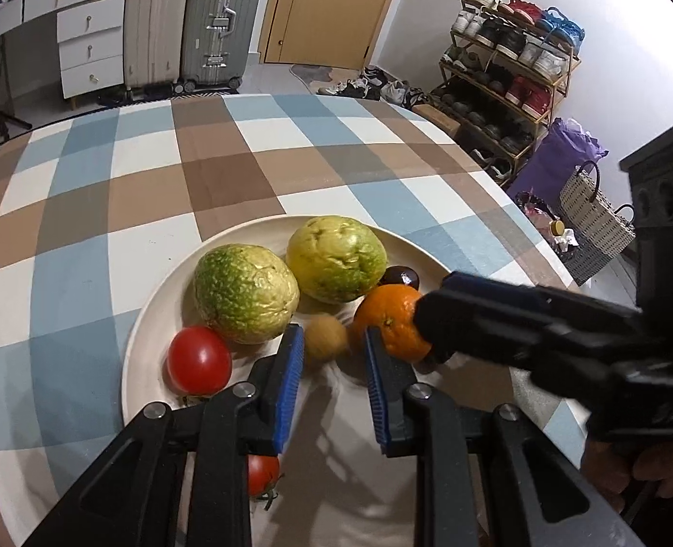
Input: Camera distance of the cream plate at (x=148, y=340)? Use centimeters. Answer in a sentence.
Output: I'd say 11.3 cm.
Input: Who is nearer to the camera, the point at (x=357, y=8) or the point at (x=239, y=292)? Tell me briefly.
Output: the point at (x=239, y=292)
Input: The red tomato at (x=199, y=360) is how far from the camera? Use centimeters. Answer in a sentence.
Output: The red tomato at (x=199, y=360) sits about 10.9 cm away.
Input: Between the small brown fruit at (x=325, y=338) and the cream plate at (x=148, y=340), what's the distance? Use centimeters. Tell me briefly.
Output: Straight line: 8.4 cm.
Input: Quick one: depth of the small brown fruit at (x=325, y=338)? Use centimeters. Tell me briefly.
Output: Maybe 14.1 cm.
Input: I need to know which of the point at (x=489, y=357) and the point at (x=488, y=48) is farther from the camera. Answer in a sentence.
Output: The farther one is the point at (x=488, y=48).
